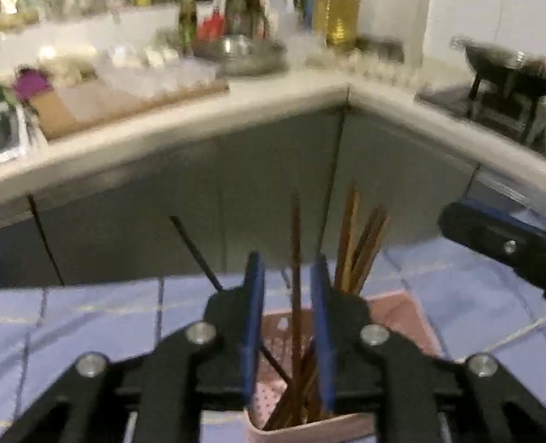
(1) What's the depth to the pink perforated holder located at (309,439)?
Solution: Roughly 0.254 m
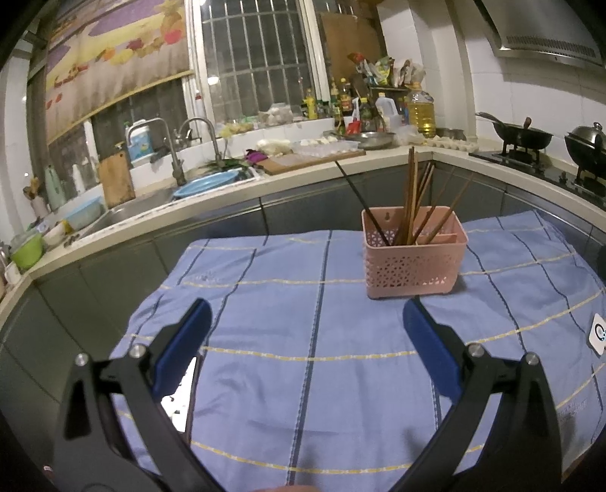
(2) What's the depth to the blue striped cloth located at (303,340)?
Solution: Roughly 0.312 m
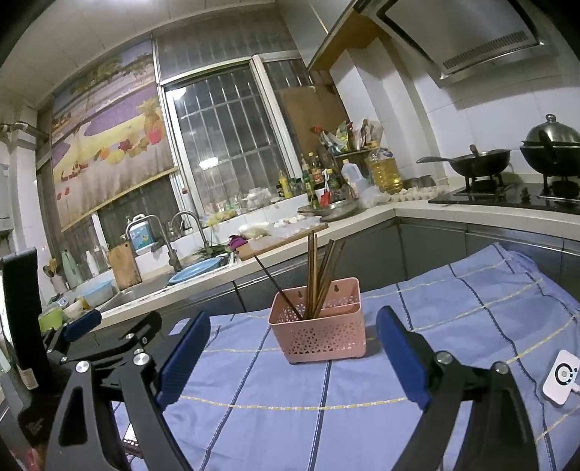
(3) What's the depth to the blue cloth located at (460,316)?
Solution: Roughly 0.334 m
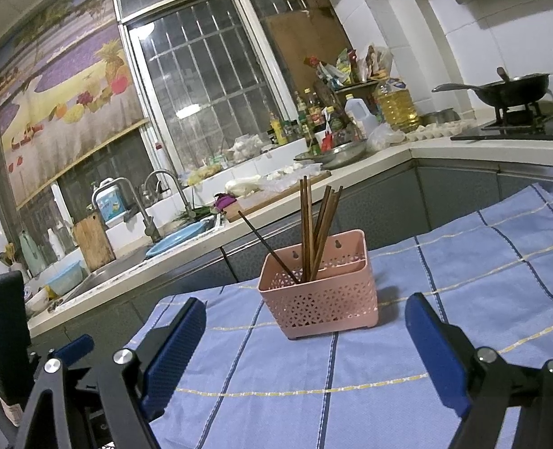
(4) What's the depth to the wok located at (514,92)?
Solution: Roughly 0.511 m
